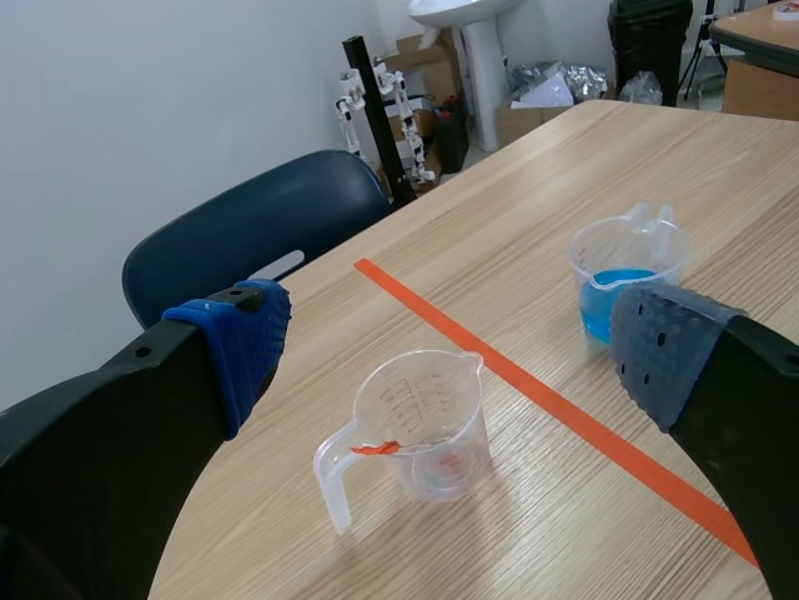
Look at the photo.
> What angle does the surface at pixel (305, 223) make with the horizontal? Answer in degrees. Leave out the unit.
72
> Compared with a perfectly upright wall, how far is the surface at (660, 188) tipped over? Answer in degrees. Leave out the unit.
90
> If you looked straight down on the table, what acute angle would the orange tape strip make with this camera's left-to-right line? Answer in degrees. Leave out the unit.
56
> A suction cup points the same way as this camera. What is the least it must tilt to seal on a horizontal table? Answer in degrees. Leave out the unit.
54
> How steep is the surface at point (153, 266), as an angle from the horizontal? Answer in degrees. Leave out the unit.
59
